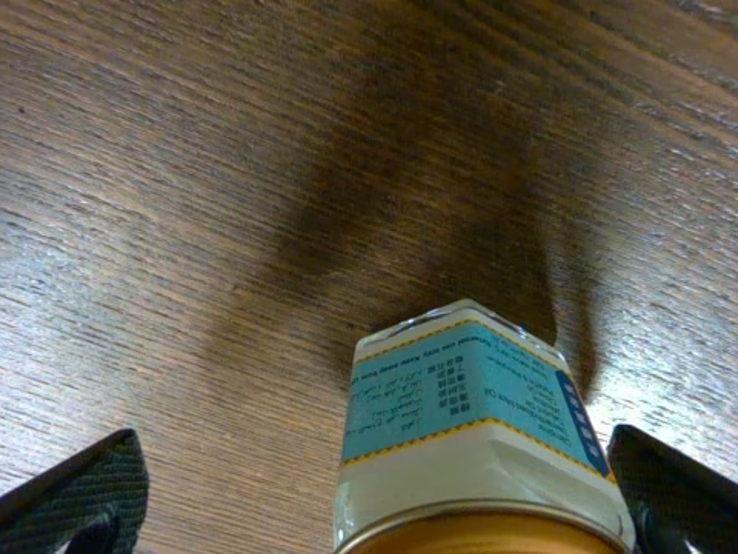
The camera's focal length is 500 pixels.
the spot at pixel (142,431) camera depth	12 cm
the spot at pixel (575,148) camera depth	8 cm
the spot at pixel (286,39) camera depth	7 cm
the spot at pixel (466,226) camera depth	8 cm
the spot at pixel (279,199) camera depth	8 cm
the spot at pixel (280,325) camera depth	10 cm
